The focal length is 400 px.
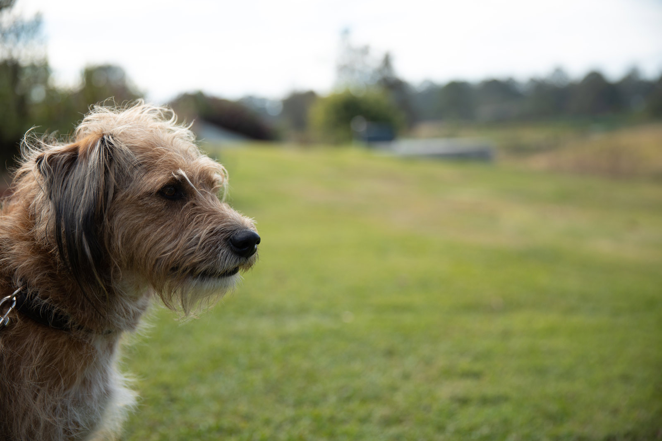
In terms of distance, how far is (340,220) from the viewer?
445 inches

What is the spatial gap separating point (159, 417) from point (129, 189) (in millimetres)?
2173

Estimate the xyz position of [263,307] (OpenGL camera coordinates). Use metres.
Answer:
(-0.93, -1.21, -5.56)

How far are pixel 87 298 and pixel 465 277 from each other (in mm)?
6239

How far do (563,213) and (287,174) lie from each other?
35.4 ft

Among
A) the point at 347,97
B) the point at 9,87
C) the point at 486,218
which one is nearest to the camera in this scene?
the point at 9,87

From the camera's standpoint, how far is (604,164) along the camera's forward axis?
20859 mm

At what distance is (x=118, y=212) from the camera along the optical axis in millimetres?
2066

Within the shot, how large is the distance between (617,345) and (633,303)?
187cm

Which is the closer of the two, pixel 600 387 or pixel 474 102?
pixel 600 387

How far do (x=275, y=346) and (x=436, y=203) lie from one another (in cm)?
1071

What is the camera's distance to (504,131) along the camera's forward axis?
41.4 meters

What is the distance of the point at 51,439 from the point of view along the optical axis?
197 cm

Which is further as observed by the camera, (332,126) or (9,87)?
(332,126)

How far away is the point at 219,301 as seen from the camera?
7.83 feet

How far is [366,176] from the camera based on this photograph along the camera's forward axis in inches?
741

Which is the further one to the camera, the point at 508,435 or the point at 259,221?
the point at 259,221

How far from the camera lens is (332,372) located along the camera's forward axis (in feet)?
13.6

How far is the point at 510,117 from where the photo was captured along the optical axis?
4619cm

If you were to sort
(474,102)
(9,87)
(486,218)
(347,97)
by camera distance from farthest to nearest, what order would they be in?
(474,102) → (347,97) → (486,218) → (9,87)

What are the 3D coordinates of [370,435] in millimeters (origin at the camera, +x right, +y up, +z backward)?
(327, -1759, -3301)

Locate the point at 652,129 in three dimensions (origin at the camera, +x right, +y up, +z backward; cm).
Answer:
(1888, 532, -2364)

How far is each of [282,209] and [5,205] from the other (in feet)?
31.4
